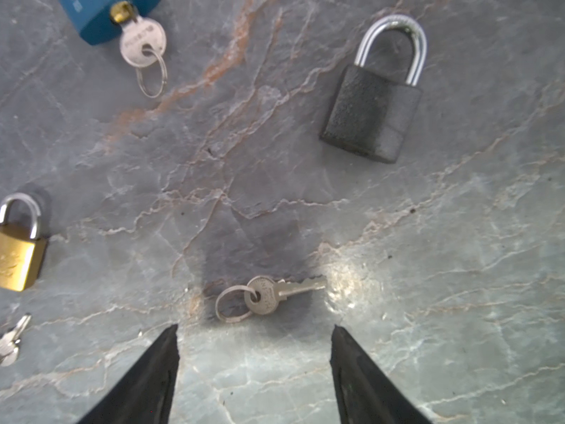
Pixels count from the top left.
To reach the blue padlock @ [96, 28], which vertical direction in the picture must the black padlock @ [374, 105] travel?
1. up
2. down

1.

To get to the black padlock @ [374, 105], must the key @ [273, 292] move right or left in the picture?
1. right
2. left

1.

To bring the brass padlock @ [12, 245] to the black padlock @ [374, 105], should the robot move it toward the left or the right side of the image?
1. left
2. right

2.

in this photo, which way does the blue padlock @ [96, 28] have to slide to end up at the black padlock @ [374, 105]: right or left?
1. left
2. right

2.

